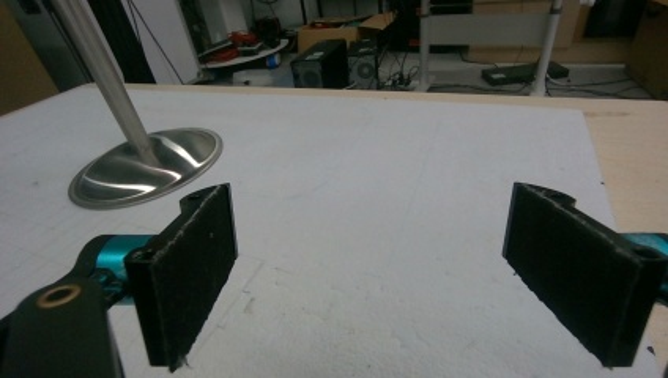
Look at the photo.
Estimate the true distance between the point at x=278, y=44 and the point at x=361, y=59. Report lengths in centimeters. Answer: 172 cm
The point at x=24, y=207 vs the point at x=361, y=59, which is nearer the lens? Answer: The point at x=24, y=207
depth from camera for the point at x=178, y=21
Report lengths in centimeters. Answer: 236 cm
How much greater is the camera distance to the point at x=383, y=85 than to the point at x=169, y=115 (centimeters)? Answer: 169 cm
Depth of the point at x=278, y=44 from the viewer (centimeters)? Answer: 315 cm
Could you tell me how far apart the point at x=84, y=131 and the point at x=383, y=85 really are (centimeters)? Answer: 190 cm
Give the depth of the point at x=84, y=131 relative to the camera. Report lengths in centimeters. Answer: 45 cm
